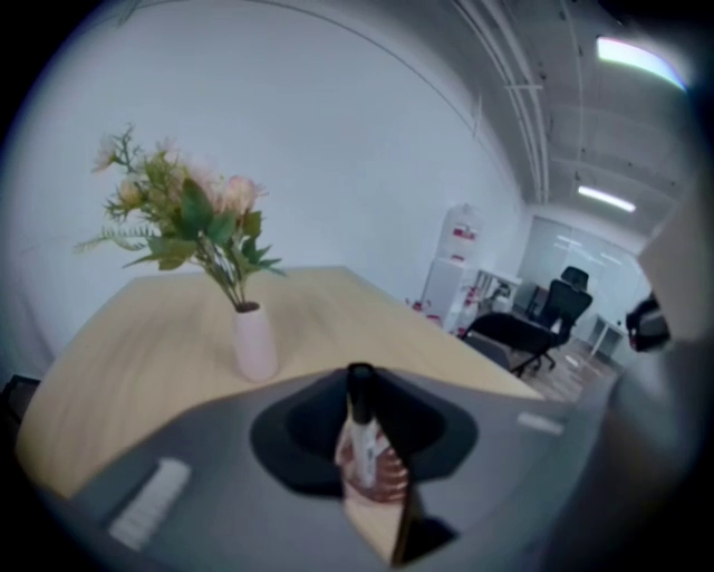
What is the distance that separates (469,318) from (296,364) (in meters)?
1.815

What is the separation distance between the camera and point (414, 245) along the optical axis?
1.210 m

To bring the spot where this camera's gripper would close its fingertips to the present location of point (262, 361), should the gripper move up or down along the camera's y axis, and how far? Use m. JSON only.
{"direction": "down", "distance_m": 0.055}

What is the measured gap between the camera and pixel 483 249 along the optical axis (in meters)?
2.102

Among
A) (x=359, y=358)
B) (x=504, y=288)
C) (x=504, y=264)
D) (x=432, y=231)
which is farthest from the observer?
(x=504, y=264)

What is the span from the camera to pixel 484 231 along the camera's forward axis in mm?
1927

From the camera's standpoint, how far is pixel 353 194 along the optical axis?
0.804 metres

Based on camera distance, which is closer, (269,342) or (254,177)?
(269,342)

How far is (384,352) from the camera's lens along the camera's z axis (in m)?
0.342

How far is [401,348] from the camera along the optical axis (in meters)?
0.362

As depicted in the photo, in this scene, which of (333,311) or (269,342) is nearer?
(269,342)

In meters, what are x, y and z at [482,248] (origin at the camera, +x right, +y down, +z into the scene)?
(1.780, -0.547, 2.063)

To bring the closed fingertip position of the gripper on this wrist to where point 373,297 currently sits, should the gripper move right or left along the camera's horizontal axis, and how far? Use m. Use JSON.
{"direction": "right", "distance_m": 0.045}

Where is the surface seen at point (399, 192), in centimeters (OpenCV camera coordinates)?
(26.0, -58.8, 95.5)

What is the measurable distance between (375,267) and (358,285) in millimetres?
424

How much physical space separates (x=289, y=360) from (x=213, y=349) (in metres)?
0.154

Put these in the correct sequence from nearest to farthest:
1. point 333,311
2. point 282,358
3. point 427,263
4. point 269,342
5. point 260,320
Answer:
point 260,320 → point 269,342 → point 282,358 → point 333,311 → point 427,263

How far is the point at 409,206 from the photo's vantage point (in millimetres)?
1043

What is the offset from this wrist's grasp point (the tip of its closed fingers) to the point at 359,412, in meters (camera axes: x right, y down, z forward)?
(-0.007, 0.033, -0.011)

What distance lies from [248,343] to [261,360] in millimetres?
37

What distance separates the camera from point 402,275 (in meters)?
1.256

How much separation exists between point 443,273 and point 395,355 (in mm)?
1232

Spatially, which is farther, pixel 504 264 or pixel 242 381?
pixel 504 264

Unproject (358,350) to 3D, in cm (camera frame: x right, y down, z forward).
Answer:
(0.1, 13.2, 33.7)

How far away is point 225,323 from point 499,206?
325.9 centimetres

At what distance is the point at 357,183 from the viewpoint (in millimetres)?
789

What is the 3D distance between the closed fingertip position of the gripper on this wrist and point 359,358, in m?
0.225
